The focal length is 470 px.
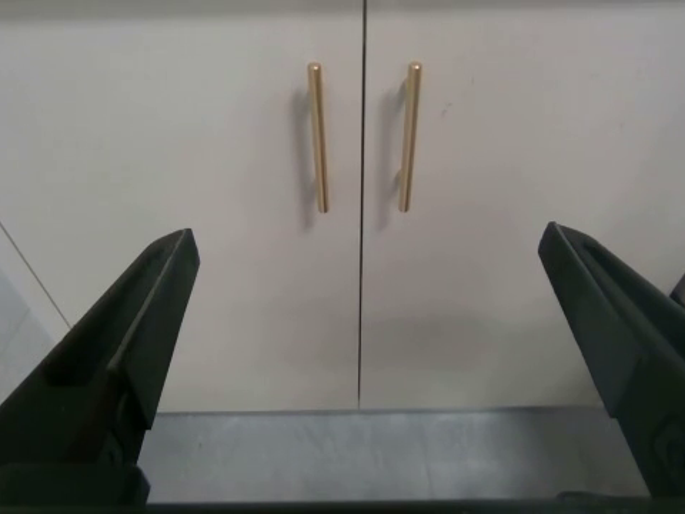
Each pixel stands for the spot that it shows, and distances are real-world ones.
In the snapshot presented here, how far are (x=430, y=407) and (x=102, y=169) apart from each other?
0.60 m

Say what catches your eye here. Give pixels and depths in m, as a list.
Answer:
- cabinet doors (360, 214): 0.477 m

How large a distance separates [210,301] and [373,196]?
250mm

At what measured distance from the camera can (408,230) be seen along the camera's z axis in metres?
0.49

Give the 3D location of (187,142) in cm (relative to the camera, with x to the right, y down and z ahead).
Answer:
(-13.9, -10.3, 41.6)

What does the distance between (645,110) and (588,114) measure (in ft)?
0.16

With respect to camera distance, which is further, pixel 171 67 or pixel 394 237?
pixel 394 237

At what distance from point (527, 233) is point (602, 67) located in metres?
0.18

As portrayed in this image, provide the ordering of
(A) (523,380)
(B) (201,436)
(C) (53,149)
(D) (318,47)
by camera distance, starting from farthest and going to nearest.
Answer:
(B) (201,436) → (A) (523,380) → (C) (53,149) → (D) (318,47)

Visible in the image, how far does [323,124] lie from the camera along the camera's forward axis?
15.20 inches

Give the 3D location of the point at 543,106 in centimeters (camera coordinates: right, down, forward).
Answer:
(17.0, -12.8, 39.8)

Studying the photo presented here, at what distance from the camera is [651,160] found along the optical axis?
44.0 centimetres

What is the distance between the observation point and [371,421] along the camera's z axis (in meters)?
0.89

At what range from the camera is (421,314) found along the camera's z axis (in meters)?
0.59

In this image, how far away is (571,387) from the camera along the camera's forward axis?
0.74m

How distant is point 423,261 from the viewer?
1.730ft

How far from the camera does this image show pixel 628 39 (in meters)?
0.36

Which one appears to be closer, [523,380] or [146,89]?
[146,89]
